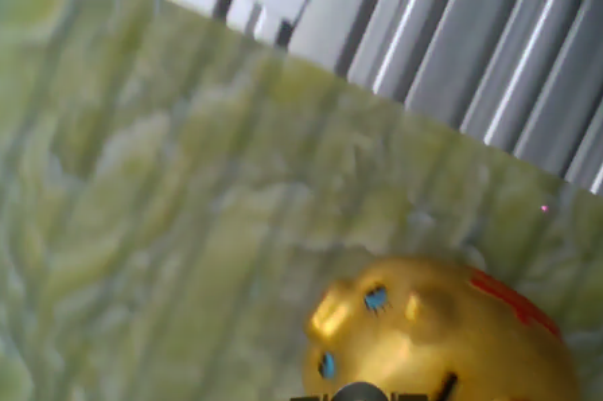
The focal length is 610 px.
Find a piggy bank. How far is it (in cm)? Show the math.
Location: (421, 329)
Edges: (312, 314), (572, 368)
Apparent span = √((572 − 312)² + (368 − 314)²) = 266 px
Actual span ≈ 13.6 cm
Depth = focal length × actual span ÷ apparent span = 610 × 13.6 ÷ 266 = 31.2 cm
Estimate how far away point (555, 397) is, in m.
0.297
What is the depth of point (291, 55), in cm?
37.1
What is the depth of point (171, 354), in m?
0.389
